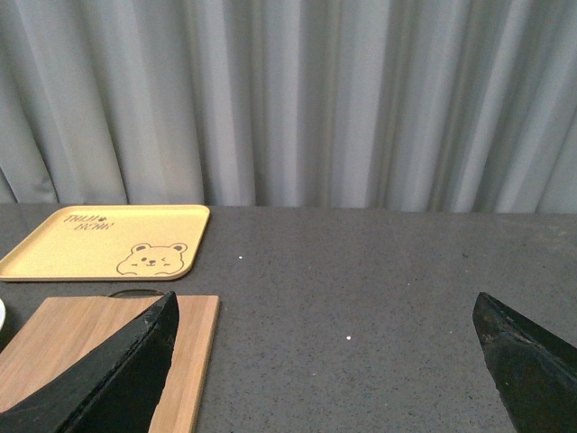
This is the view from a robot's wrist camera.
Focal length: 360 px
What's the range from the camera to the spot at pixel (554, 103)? 60.8 centimeters
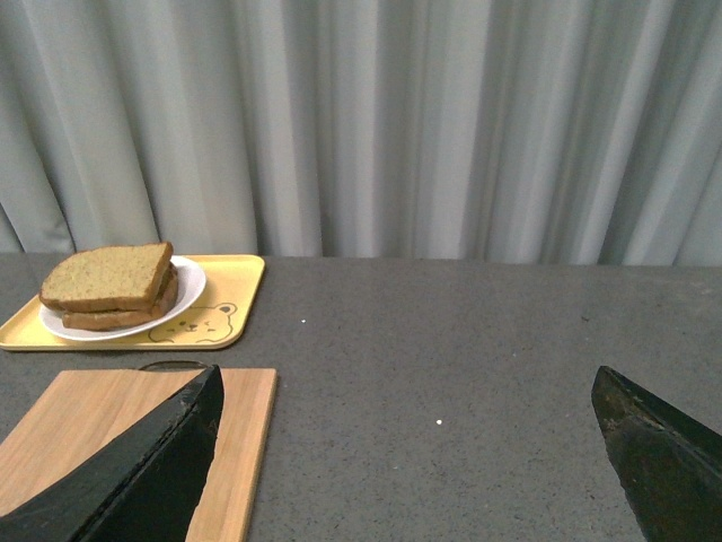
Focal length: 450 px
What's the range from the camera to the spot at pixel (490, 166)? 69.2 centimeters
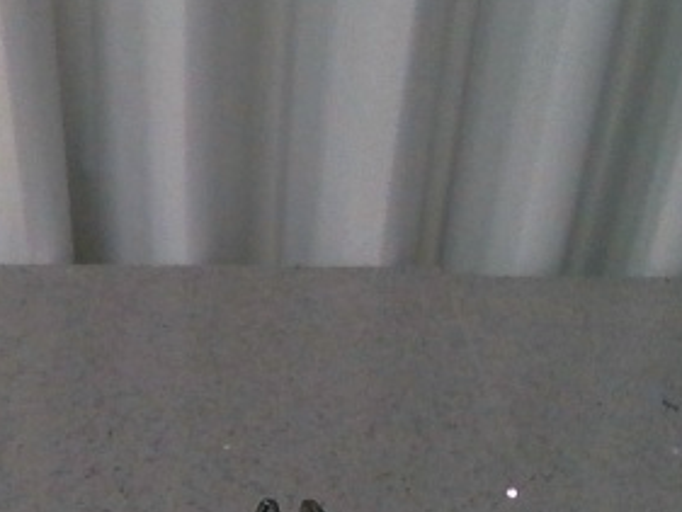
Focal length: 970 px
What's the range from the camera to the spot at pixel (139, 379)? 57.3 centimeters
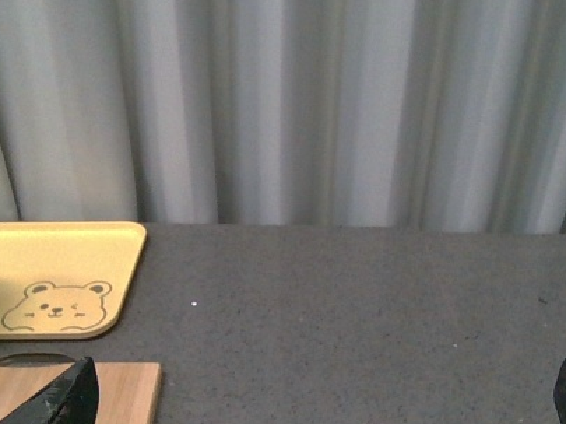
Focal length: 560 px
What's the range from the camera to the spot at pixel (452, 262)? 66.8 centimeters
